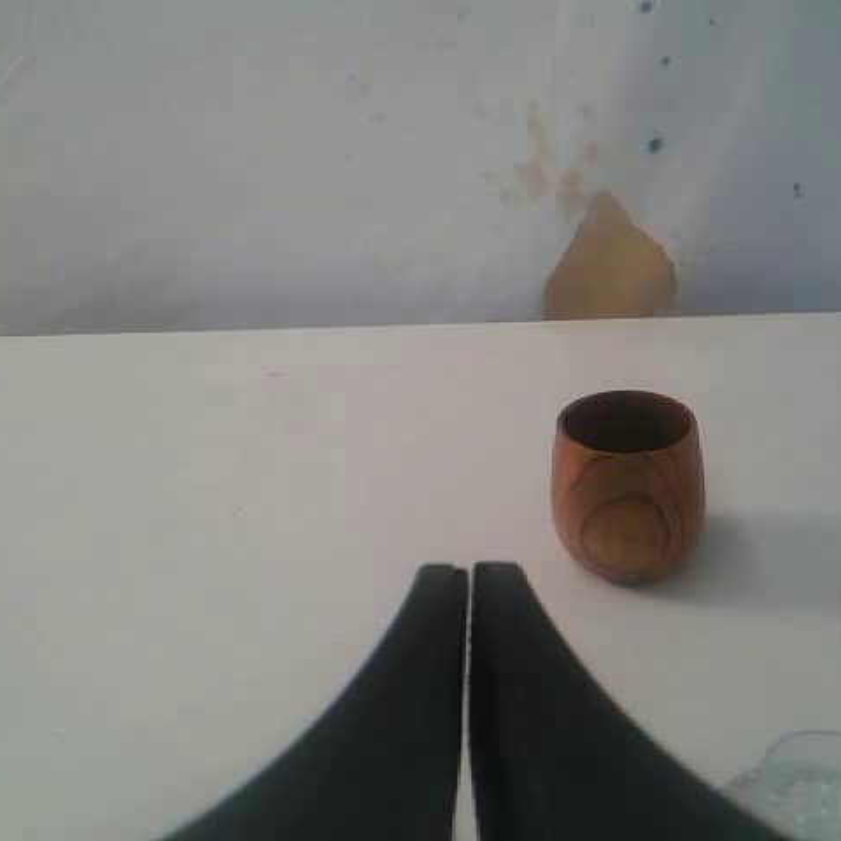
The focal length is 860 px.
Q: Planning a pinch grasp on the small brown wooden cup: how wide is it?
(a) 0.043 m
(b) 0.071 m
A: b
